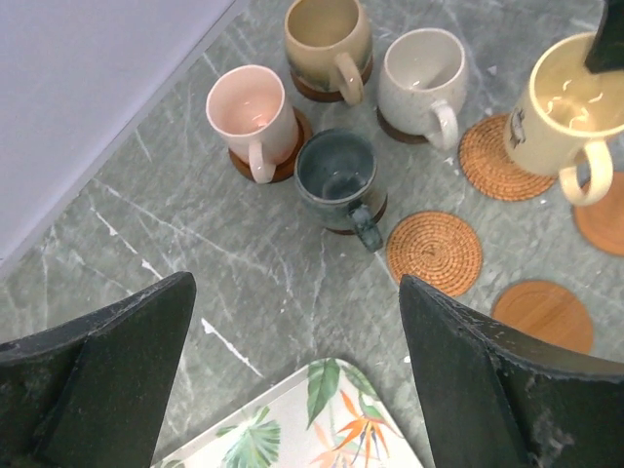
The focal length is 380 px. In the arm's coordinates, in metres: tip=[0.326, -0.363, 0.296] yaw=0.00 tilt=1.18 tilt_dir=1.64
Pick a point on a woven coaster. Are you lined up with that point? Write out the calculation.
Woven coaster: pixel (434, 248)
Going straight down, the gripper lands at: (364, 331)
Offset right in the image ≈ 0.080 m
Offset up in the image ≈ 0.086 m
Image right, in the arm's axes = (cos(yaw), sin(yaw)) = (cos(0.00), sin(0.00)) = (1.000, 0.000)
Image up, in the arm's axes = (-sin(yaw), cos(yaw)) = (0.000, 1.000)
Move = offset right × image right + offset up × image up = 0.080 × (1.000, 0.000) + 0.086 × (0.000, 1.000) = (0.080, 0.086) m
Target = tip + move = (0.326, -0.363) + (0.080, 0.086) = (0.406, -0.277) m
Length of the move = √(0.080² + 0.086²) = 0.117 m
Lined up (within 0.02 m)? 0.117 ≥ 0.02, so no
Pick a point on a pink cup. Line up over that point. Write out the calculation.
Pink cup: pixel (250, 111)
Going straight down, the gripper lands at: (364, 331)
Offset right in the image ≈ -0.124 m
Offset up in the image ≈ 0.259 m
Image right, in the arm's axes = (cos(yaw), sin(yaw)) = (cos(0.00), sin(0.00)) = (1.000, 0.000)
Image up, in the arm's axes = (-sin(yaw), cos(yaw)) = (0.000, 1.000)
Move = offset right × image right + offset up × image up = -0.124 × (1.000, 0.000) + 0.259 × (0.000, 1.000) = (-0.124, 0.259) m
Target = tip + move = (0.326, -0.363) + (-0.124, 0.259) = (0.202, -0.104) m
Length of the move = √((-0.124)² + 0.259²) = 0.287 m
Lined up before moving (within 0.02 m)? 0.287 ≥ 0.02, so no
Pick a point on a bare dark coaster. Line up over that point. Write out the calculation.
Bare dark coaster: pixel (285, 171)
Going straight down, the gripper lands at: (364, 331)
Offset right in the image ≈ -0.087 m
Offset up in the image ≈ 0.191 m
Image right, in the arm's axes = (cos(yaw), sin(yaw)) = (cos(0.00), sin(0.00)) = (1.000, 0.000)
Image up, in the arm's axes = (-sin(yaw), cos(yaw)) = (0.000, 1.000)
Move = offset right × image right + offset up × image up = -0.087 × (1.000, 0.000) + 0.191 × (0.000, 1.000) = (-0.087, 0.191) m
Target = tip + move = (0.326, -0.363) + (-0.087, 0.191) = (0.239, -0.172) m
Length of the move = √((-0.087)² + 0.191²) = 0.210 m
Lined up before moving (within 0.02 m)? 0.210 ≥ 0.02, so no
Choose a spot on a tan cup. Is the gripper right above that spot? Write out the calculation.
Tan cup: pixel (328, 31)
Going straight down, the gripper lands at: (364, 331)
Offset right in the image ≈ -0.025 m
Offset up in the image ≈ 0.355 m
Image right, in the arm's axes = (cos(yaw), sin(yaw)) = (cos(0.00), sin(0.00)) = (1.000, 0.000)
Image up, in the arm's axes = (-sin(yaw), cos(yaw)) = (0.000, 1.000)
Move = offset right × image right + offset up × image up = -0.025 × (1.000, 0.000) + 0.355 × (0.000, 1.000) = (-0.025, 0.355) m
Target = tip + move = (0.326, -0.363) + (-0.025, 0.355) = (0.301, -0.008) m
Length of the move = √((-0.025)² + 0.355²) = 0.356 m
Lined up (within 0.02 m)? 0.356 ≥ 0.02, so no
